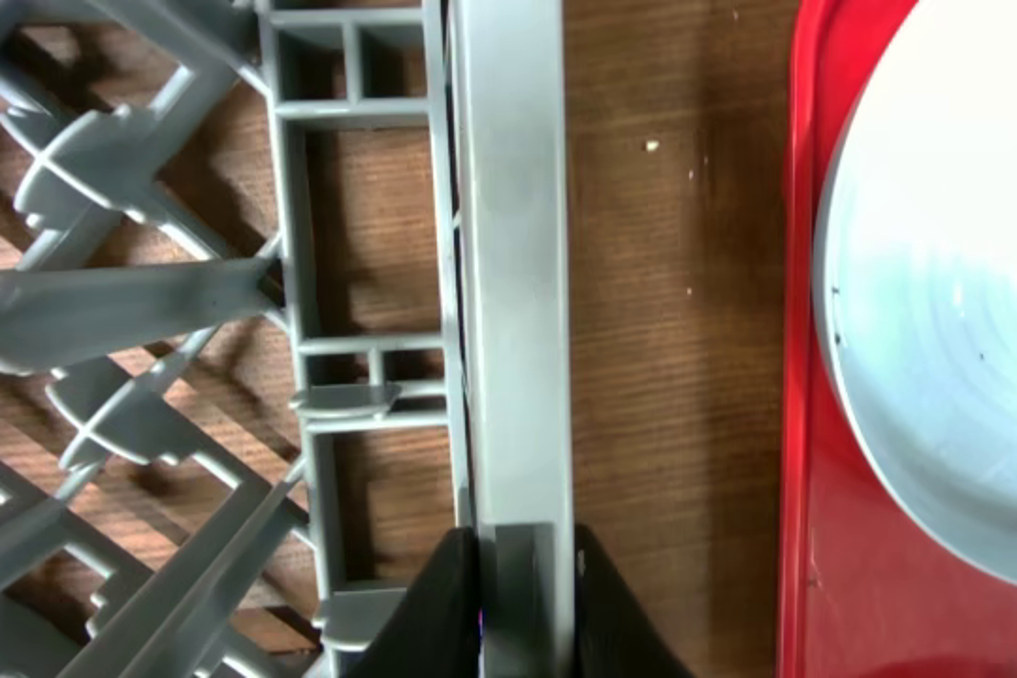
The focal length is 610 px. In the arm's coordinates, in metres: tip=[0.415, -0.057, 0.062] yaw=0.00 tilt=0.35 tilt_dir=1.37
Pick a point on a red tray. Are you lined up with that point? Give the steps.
Red tray: pixel (893, 613)
Where the gripper would land: (524, 557)
Offset right in the image ≈ 0.120 m
Offset up in the image ≈ -0.058 m
Image right, in the arm's axes = (cos(yaw), sin(yaw)) = (cos(0.00), sin(0.00)) = (1.000, 0.000)
Image up, in the arm's axes = (-sin(yaw), cos(yaw)) = (0.000, 1.000)
Move = offset right × image right + offset up × image up = 0.120 × (1.000, 0.000) + (-0.058) × (0.000, 1.000) = (0.120, -0.058) m
New position = tip + move = (0.415, -0.057) + (0.120, -0.058) = (0.535, -0.115) m
Length of the move = √(0.120² + (-0.058)²) = 0.133 m
Lined up (within 0.02 m)? 0.133 ≥ 0.02, so no
